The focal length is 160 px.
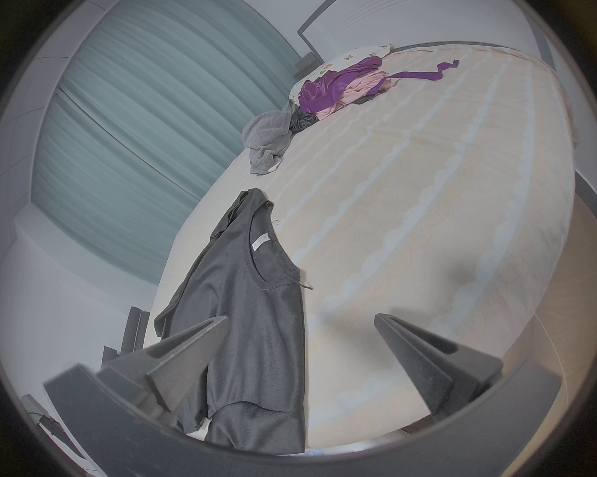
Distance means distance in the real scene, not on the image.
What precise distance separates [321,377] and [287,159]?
426 millimetres

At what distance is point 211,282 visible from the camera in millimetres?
304

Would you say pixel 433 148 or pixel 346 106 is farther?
pixel 346 106

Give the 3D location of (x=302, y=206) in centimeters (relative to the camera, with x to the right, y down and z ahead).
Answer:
(0.7, -5.0, 24.4)

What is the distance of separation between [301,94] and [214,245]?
51.9cm

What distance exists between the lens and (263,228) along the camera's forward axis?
0.268 m

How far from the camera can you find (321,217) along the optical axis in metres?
0.206

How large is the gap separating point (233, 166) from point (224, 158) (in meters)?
0.598

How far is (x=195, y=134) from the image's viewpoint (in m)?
1.134

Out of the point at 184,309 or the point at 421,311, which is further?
the point at 184,309

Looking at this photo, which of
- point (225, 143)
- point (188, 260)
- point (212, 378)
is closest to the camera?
point (212, 378)

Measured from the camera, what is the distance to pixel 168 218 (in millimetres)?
1473

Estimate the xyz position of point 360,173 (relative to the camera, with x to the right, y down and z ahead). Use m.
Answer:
(0.083, -0.088, 0.199)

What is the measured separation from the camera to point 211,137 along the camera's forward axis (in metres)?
1.207

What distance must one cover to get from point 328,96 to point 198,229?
2.330 feet

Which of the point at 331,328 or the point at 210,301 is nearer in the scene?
the point at 331,328

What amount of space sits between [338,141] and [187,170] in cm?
159.6

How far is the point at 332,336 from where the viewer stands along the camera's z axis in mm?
124

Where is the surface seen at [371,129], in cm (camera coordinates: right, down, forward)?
(12.6, -18.8, 23.1)

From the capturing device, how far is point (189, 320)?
0.299m

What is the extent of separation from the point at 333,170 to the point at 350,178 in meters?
0.043

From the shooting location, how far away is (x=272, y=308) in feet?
0.572

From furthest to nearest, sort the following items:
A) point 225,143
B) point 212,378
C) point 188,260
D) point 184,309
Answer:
1. point 225,143
2. point 188,260
3. point 184,309
4. point 212,378
